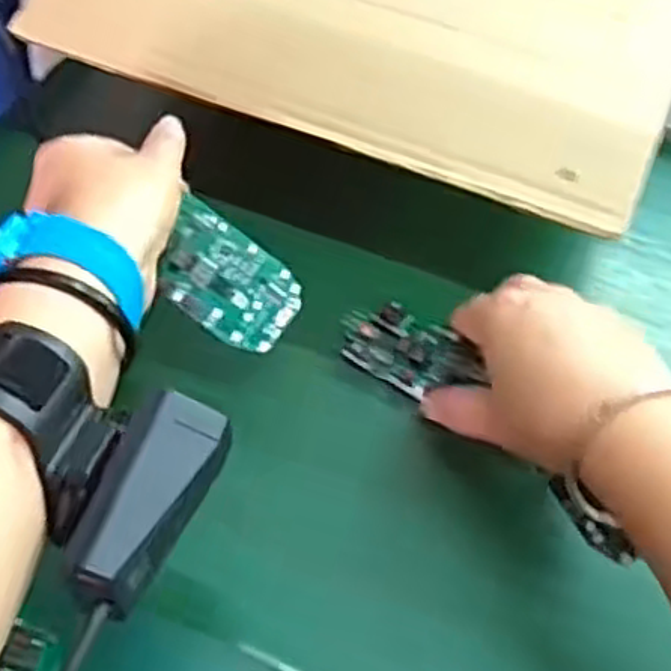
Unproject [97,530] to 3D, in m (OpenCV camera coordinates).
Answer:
(-0.072, 0.058, 0.290)

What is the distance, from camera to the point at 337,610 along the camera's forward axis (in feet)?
1.36

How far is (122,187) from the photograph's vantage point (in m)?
0.39

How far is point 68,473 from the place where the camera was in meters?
0.30

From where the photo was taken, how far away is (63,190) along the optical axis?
1.268 feet

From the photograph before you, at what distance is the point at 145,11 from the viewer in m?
0.49

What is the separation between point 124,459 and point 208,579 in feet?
0.40

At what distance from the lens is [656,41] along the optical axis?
0.50m

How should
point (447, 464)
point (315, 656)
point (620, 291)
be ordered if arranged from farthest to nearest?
point (620, 291)
point (447, 464)
point (315, 656)

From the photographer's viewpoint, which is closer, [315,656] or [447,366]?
[315,656]

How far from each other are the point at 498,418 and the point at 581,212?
0.12 metres

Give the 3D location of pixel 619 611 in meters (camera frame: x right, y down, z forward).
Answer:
(0.115, 0.112, 0.403)

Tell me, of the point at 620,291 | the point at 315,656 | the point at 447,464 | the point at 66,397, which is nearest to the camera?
the point at 66,397

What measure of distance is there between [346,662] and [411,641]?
29mm

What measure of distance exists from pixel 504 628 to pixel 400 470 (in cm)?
8.0

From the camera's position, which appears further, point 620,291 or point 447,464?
point 620,291

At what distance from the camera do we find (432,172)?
0.47 m

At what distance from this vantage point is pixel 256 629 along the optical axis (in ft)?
1.32

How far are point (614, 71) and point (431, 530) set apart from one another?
250 mm

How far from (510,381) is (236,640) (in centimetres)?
15.4

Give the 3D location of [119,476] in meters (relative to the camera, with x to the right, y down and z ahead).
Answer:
(-0.068, 0.044, 0.301)

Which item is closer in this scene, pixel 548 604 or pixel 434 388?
pixel 548 604

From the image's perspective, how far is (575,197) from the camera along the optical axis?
45.4cm
